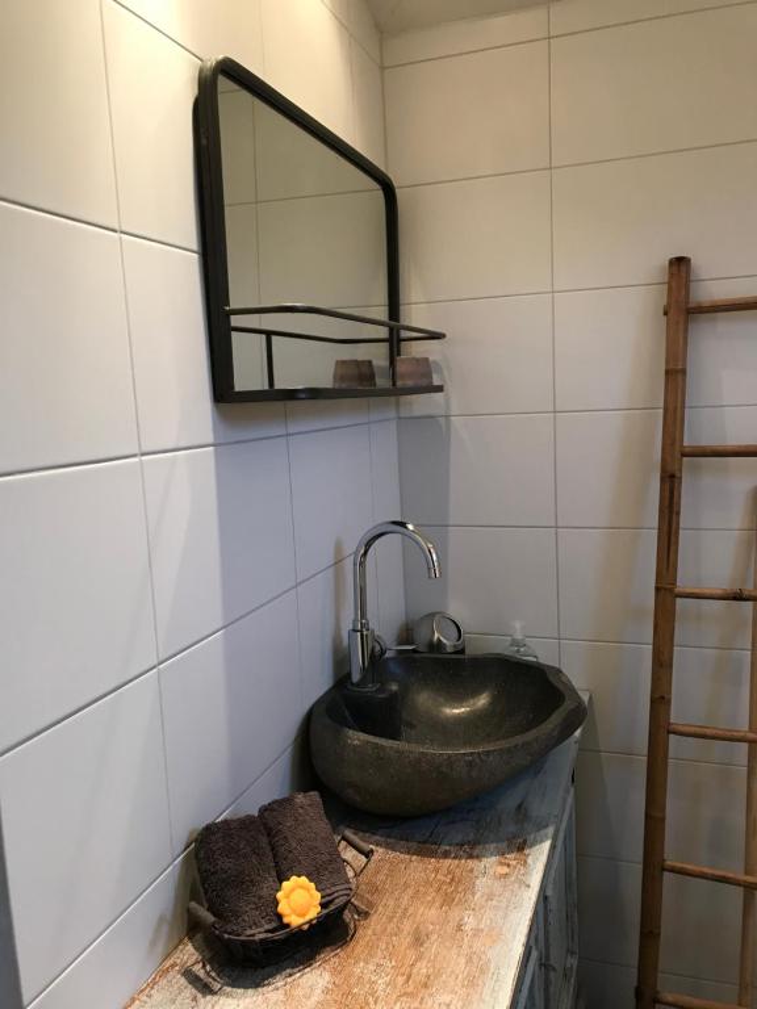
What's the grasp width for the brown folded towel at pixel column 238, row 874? Side to side, the width of the brown folded towel at pixel column 238, row 874 is about 0.09 m.
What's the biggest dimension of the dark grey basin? The longest measurement of the dark grey basin is around 0.42 m.
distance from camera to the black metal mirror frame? The distance between the camera and the black metal mirror frame comes out to 1.44 m.
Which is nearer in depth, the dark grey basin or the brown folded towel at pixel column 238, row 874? Between the dark grey basin and the brown folded towel at pixel column 238, row 874, the lens is nearest to the brown folded towel.
